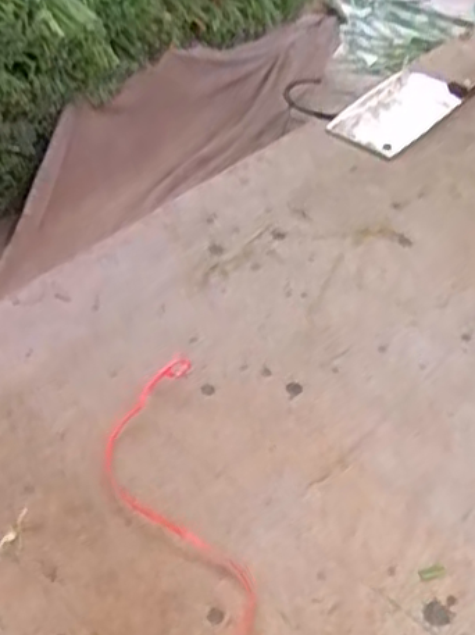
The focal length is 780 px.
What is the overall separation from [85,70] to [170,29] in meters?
0.19

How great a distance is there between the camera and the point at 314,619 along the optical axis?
1.562ft

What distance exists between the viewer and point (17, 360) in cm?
60.0

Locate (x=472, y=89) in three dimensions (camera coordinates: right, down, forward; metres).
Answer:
(0.268, -0.253, 1.033)

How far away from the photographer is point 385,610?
48.9 cm

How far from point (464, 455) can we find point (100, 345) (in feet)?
0.95

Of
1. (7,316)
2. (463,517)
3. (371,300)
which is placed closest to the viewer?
(463,517)

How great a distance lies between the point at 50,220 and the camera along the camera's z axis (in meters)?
1.35

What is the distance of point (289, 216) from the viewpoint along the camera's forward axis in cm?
80.7

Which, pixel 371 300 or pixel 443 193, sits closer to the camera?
pixel 371 300

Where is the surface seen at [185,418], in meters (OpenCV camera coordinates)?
(-0.039, 0.076, 0.583)

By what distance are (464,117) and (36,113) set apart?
0.65 metres

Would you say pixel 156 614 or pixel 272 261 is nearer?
pixel 156 614

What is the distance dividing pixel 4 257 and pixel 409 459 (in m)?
0.87

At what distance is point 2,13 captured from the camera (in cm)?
113.3

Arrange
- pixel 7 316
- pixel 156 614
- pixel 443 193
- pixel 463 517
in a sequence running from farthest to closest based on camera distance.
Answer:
pixel 443 193 > pixel 7 316 > pixel 463 517 > pixel 156 614

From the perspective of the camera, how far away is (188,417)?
585mm

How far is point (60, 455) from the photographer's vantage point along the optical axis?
1.783 feet

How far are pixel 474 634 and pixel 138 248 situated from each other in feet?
1.44

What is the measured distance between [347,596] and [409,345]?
10.17 inches

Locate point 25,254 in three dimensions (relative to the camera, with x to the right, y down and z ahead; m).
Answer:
(-0.349, -0.100, 1.305)

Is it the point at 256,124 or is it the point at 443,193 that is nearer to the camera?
the point at 443,193

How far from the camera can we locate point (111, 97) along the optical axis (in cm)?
139.2
